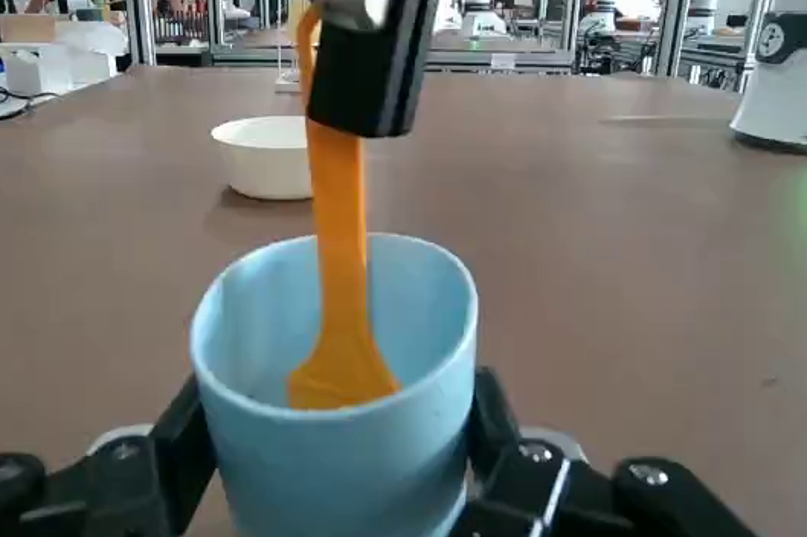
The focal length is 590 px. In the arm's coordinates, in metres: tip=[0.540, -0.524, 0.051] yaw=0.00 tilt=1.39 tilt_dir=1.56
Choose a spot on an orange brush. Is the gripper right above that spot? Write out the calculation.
Orange brush: pixel (337, 263)
Going straight down, the gripper lands at: (349, 387)
Error right in the image: about -0.002 m
Error up in the image: about -0.001 m
Image right, in the arm's axes = (cos(yaw), sin(yaw)) = (cos(0.00), sin(0.00)) = (1.000, 0.000)
Image up, in the arm's axes = (-sin(yaw), cos(yaw)) = (0.000, 1.000)
Move = error right * image right + error up * image up = -0.002 * (1.000, 0.000) + (-0.001) * (0.000, 1.000) = (-0.002, -0.001) m
Goal = tip + move = (0.540, -0.524) + (-0.002, -0.001) = (0.538, -0.525) m
Length of the move = sqrt((-0.002)^2 + (-0.001)^2) = 0.002 m
Lined up (within 0.02 m)? 0.002 < 0.02, so yes
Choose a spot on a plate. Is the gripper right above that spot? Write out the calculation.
Plate: pixel (266, 154)
Going straight down, the gripper lands at: (349, 387)
Error right in the image: about -0.080 m
Error up in the image: about 0.295 m
Image right, in the arm's axes = (cos(yaw), sin(yaw)) = (cos(0.00), sin(0.00)) = (1.000, 0.000)
Image up, in the arm's axes = (-sin(yaw), cos(yaw)) = (0.000, 1.000)
Move = error right * image right + error up * image up = -0.080 * (1.000, 0.000) + 0.295 * (0.000, 1.000) = (-0.080, 0.295) m
Goal = tip + move = (0.540, -0.524) + (-0.080, 0.295) = (0.460, -0.229) m
Length of the move = sqrt((-0.080)^2 + 0.295^2) = 0.306 m
Lined up (within 0.02 m)? 0.306 >= 0.02, so no
